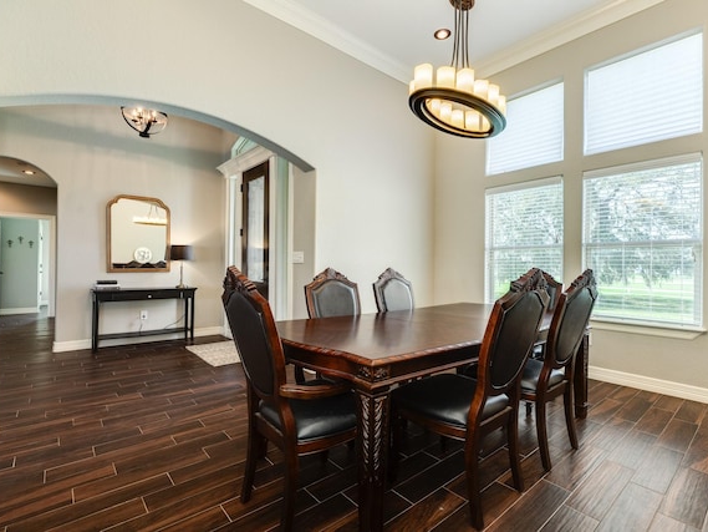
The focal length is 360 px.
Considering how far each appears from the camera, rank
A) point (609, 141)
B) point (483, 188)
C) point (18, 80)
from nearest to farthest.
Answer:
point (18, 80) < point (609, 141) < point (483, 188)

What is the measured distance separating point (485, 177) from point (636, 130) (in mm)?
1528

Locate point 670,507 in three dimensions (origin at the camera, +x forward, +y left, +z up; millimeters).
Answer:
(1654, -1490, -1136)

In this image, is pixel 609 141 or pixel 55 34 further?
pixel 609 141

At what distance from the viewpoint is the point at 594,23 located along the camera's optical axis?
3.53 meters

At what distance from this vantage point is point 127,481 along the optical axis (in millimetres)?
1909

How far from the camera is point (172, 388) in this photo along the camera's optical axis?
11.1 ft

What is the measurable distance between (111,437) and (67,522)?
2.92 ft

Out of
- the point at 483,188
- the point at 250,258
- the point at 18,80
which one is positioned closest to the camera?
the point at 18,80

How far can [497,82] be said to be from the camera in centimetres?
445

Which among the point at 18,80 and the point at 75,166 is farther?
the point at 75,166

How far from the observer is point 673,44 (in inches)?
124

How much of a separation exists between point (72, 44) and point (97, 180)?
2.94m

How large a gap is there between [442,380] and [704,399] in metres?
2.64

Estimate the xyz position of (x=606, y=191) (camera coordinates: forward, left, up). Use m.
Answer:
(3.50, -2.51, 0.74)

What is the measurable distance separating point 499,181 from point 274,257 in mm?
2976

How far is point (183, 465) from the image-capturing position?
2070 mm

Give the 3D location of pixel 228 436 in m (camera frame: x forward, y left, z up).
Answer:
(2.42, 0.83, -1.13)

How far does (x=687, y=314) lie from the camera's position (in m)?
3.04

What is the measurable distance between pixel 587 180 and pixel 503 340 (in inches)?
116

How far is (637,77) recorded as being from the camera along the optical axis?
3.35 m

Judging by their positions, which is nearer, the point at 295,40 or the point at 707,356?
the point at 707,356

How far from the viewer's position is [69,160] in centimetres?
473
